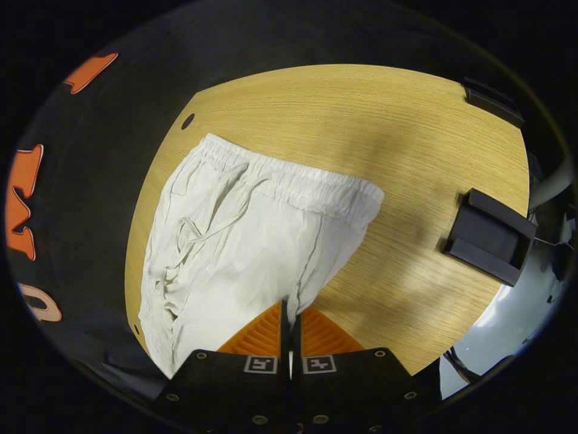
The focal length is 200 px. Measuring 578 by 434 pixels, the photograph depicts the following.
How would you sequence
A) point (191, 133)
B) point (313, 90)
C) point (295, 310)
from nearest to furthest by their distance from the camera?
point (295, 310) < point (313, 90) < point (191, 133)

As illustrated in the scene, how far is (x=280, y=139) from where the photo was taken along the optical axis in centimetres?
21.3

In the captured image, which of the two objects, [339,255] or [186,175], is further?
[186,175]

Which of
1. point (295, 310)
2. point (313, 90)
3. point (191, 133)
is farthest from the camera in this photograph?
point (191, 133)

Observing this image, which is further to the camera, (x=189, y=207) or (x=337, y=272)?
(x=189, y=207)

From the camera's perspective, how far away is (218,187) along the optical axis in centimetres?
22.2

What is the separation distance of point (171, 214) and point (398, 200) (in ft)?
1.060

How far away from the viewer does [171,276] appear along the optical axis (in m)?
0.262

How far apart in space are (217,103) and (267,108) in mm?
197

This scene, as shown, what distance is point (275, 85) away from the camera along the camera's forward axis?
0.252 m

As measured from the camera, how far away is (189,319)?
214 mm

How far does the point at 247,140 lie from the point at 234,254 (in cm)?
17.2

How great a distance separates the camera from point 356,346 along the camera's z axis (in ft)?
0.245

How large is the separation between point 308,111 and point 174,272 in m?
0.327

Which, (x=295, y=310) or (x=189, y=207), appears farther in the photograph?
(x=189, y=207)

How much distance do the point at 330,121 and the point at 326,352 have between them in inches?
8.85

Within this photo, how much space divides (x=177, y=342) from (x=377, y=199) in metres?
0.398

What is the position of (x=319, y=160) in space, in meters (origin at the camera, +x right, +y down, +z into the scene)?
(0.030, -0.063, 0.180)

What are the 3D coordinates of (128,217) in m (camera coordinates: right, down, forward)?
(-0.537, -0.001, 0.481)

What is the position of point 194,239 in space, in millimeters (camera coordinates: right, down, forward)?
(-125, 32, 233)

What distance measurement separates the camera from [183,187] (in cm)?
27.4

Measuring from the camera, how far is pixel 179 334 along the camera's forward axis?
235 millimetres

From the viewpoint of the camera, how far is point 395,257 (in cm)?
12.9
